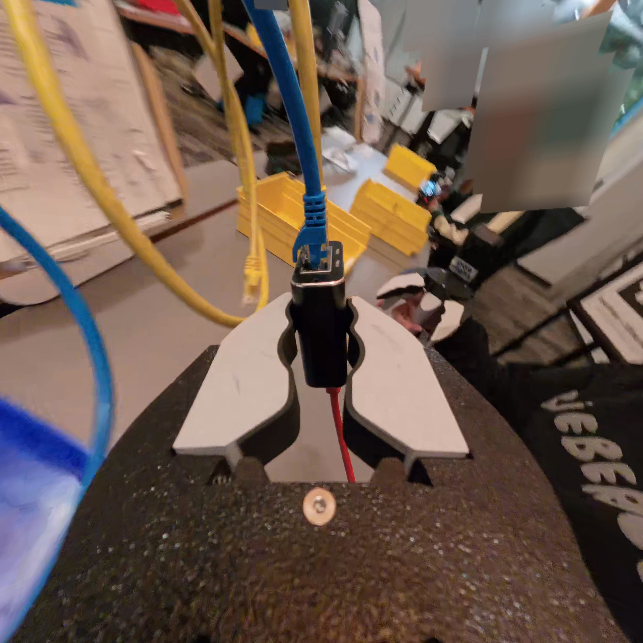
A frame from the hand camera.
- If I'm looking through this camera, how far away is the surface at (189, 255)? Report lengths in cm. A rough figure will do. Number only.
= 55
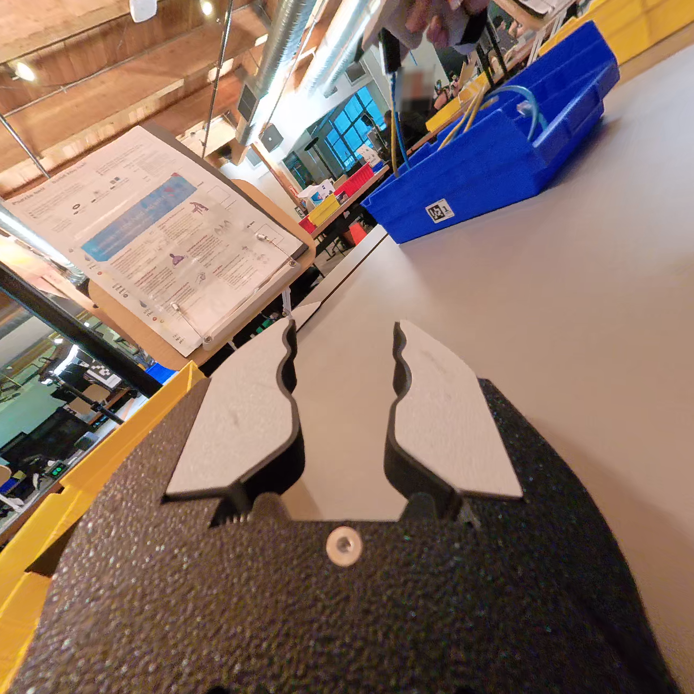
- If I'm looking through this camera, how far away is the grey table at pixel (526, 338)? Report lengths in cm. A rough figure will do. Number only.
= 19
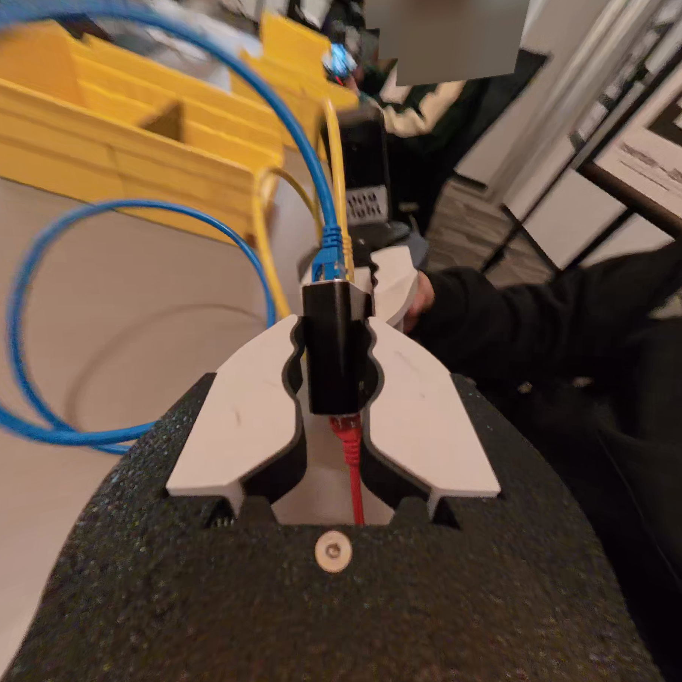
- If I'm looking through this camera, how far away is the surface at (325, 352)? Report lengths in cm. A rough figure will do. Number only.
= 12
